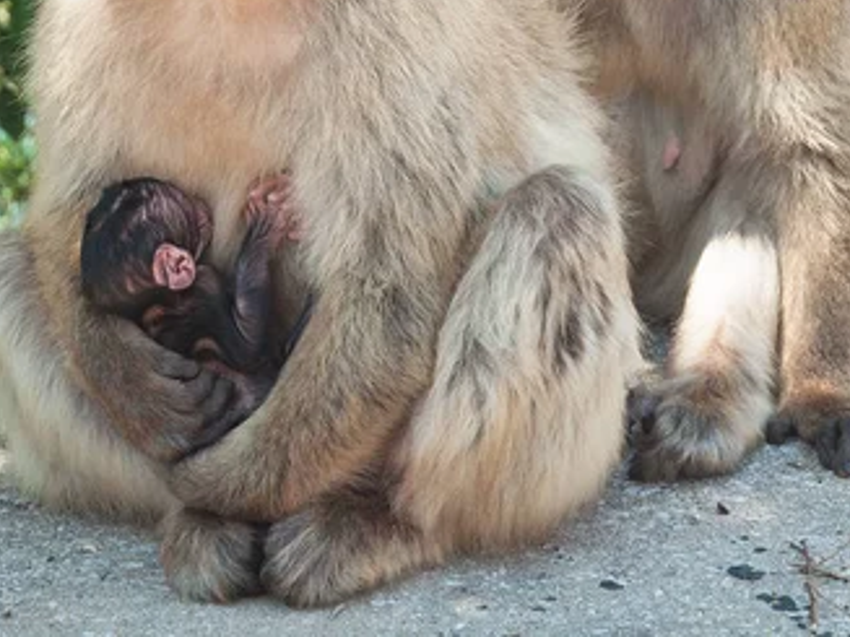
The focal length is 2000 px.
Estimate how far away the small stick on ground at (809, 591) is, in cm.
375.3
